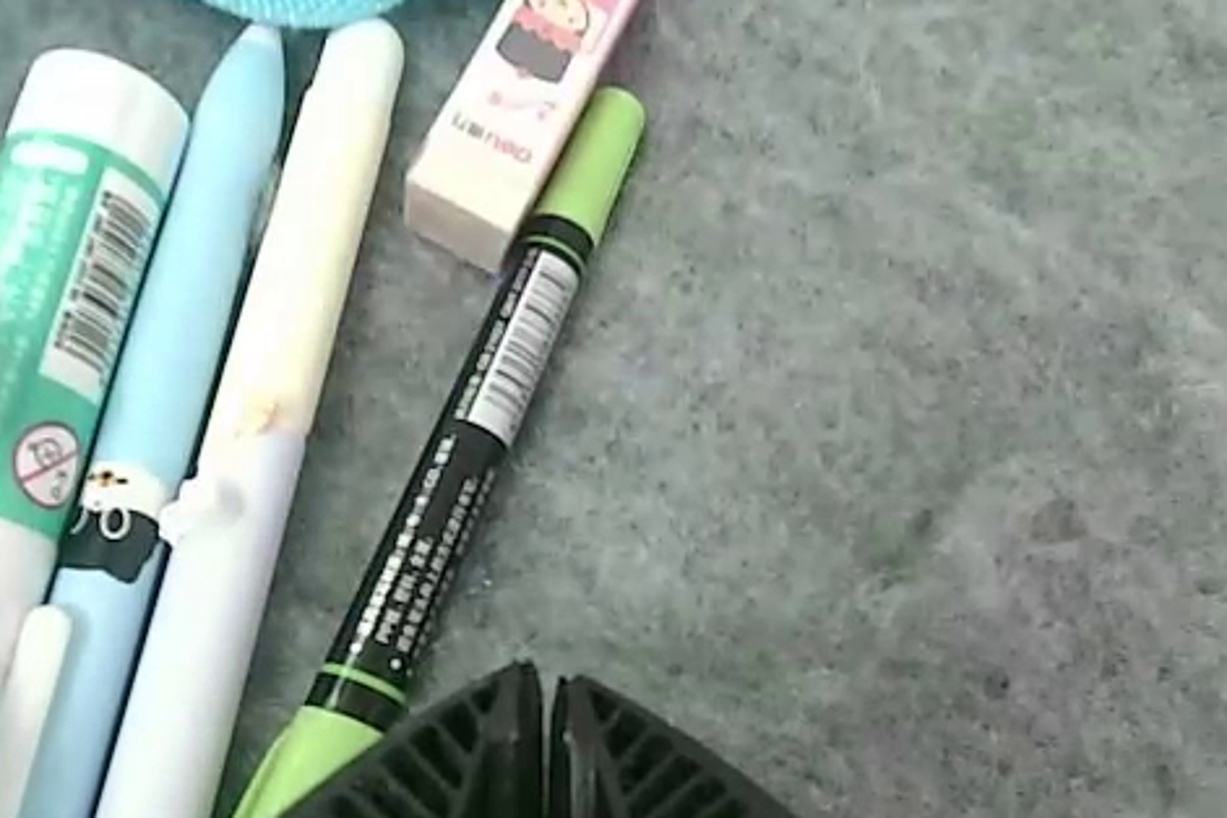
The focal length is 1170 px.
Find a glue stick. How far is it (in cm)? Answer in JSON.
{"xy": [92, 141], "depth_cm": 14.4}
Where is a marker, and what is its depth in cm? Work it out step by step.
Position in the image: (227, 519)
Endpoints: (168, 512), (278, 541)
Span in pixels = sqrt((278 - 168)^2 + (541 - 512)^2) = 114 px
Real span: about 1.3 cm
Distance from the camera = focal length * real span / span in pixels = 1170 * 1.3 / 114 = 13.3 cm
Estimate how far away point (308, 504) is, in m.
0.155
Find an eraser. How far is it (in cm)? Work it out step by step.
Position in the image: (504, 126)
Endpoints: (482, 39), (587, 96)
Span in pixels = sqrt((587 - 482)^2 + (96 - 39)^2) = 119 px
Real span: about 1.6 cm
Distance from the camera = focal length * real span / span in pixels = 1170 * 1.6 / 119 = 15.7 cm
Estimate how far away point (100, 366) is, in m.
0.142
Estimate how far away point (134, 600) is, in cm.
13.8
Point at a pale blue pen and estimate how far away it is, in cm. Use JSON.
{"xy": [110, 558], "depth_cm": 13.7}
